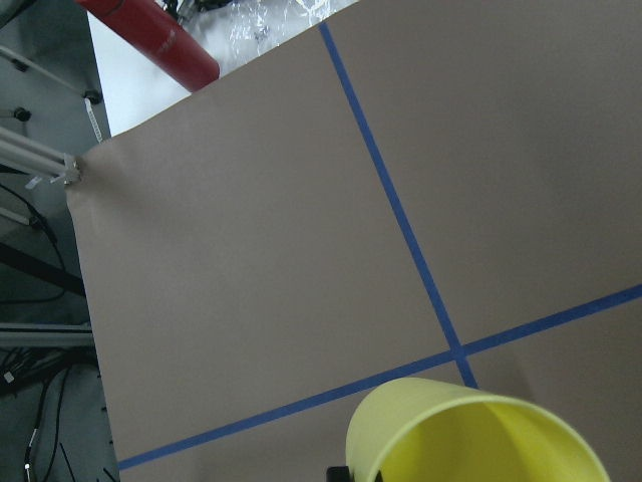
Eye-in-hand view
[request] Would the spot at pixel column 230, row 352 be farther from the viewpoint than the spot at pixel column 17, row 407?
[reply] No.
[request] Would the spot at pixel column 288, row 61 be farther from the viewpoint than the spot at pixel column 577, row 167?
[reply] Yes.
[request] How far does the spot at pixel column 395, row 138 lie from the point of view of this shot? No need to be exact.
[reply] 19 inches.
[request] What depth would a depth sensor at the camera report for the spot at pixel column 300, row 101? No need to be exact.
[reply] 21 inches.
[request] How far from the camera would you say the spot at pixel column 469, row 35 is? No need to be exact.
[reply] 19 inches.
